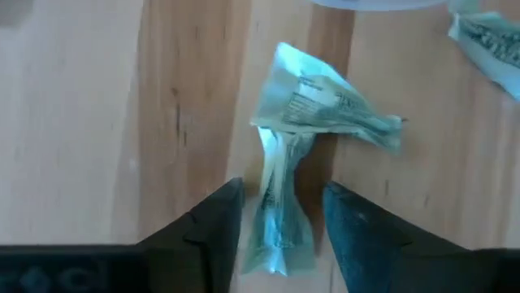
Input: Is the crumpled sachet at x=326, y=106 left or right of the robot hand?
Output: right
